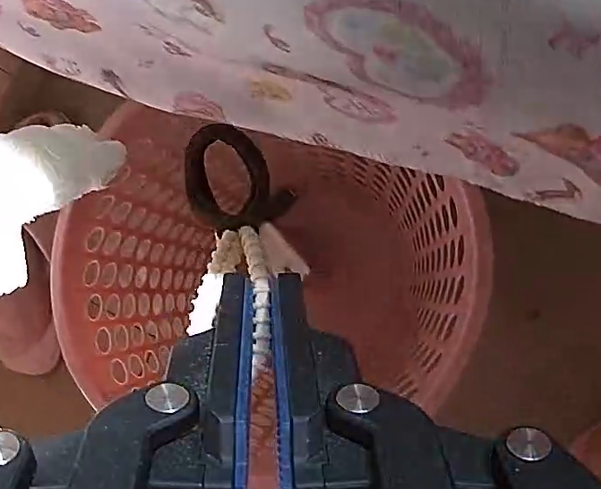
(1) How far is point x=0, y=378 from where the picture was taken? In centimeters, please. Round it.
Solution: approximately 57 cm
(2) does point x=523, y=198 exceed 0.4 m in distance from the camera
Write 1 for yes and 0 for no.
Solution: 0
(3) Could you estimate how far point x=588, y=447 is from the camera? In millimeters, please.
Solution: approximately 416 mm
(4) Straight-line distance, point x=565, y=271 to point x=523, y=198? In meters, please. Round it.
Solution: approximately 0.33 m
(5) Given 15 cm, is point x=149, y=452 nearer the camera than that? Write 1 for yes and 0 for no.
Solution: 1
